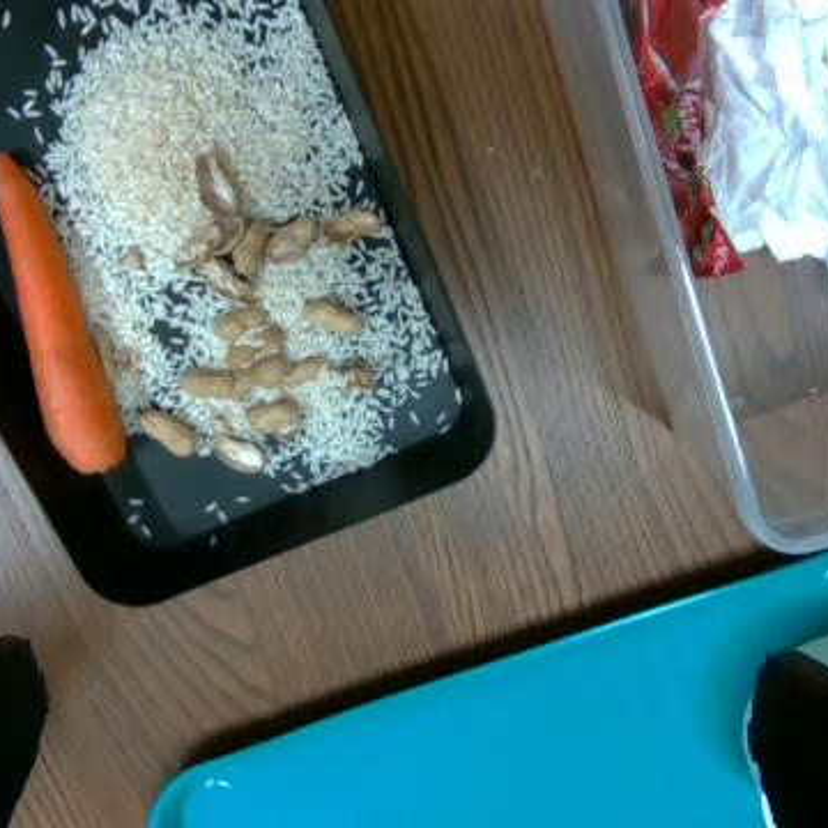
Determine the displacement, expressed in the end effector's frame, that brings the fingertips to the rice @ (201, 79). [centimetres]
8.0 centimetres left; 6.3 centimetres up; 25.5 centimetres forward.
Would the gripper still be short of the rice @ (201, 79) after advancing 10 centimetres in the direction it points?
Yep.
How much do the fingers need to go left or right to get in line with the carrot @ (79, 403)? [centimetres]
13.3 centimetres left.
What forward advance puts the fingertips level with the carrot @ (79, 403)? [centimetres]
20.9 centimetres.
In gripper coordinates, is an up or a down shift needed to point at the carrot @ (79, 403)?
Down.
